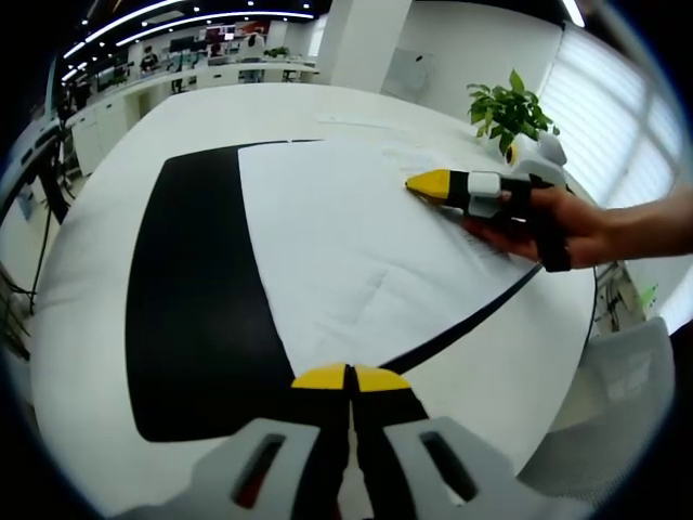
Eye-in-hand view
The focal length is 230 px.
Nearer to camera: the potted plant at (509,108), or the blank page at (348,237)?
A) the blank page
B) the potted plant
A)
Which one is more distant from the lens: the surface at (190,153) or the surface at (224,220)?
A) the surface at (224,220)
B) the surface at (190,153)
B)
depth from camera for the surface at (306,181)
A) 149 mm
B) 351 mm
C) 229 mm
C)
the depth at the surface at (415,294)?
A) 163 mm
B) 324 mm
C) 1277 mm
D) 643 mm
A)
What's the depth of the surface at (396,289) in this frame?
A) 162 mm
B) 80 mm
A)
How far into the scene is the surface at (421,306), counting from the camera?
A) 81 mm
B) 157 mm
B)
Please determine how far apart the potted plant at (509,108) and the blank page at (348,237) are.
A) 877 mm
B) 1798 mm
A)
